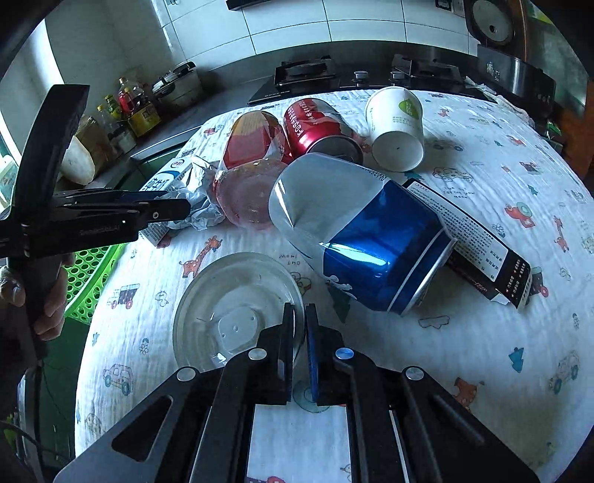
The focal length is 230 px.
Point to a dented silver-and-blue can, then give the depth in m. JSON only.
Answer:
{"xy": [356, 230], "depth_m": 0.110}

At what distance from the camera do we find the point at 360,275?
105 mm

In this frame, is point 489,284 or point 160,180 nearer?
point 489,284

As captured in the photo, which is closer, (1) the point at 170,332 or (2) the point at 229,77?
(1) the point at 170,332

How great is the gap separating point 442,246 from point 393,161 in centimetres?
14.1

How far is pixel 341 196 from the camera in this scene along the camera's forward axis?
0.123m

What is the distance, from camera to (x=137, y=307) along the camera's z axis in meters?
0.177

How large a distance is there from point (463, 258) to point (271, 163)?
0.475 feet

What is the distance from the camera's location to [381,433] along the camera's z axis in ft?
0.134

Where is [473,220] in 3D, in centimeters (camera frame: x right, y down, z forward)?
(13.2, -2.4, 13.2)

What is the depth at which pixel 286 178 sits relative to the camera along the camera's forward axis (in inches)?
5.35

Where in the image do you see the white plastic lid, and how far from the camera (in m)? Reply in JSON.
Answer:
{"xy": [238, 308], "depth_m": 0.137}

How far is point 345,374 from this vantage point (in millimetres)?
70

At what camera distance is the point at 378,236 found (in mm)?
103

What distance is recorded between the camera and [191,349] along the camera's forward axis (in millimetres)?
124

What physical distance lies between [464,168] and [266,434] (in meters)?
0.300

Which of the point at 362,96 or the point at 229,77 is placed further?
the point at 229,77

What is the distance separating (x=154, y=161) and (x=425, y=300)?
79.2 cm

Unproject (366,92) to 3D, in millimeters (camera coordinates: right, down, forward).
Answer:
(149, -337, 378)
